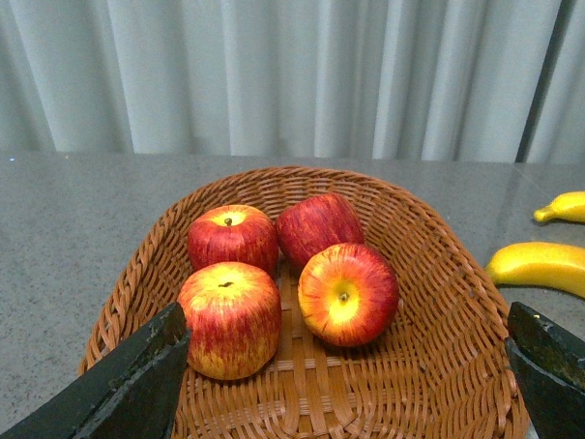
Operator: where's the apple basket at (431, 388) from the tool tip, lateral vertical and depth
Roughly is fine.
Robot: It needs 72mm right, 141mm down and 83mm forward.
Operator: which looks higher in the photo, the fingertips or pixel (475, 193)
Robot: Pixel (475, 193) is higher in the photo.
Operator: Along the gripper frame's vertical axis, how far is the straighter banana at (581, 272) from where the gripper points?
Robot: It's 130mm down.
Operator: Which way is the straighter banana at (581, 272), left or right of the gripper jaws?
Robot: I'm going with right.
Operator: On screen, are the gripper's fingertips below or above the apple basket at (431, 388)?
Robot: The gripper's fingertips appear above the apple basket at (431, 388) in the image.
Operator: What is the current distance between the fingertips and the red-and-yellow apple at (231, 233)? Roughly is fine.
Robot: 195mm away.
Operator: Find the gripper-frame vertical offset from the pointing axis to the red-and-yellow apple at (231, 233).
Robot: Move the gripper 77mm down.
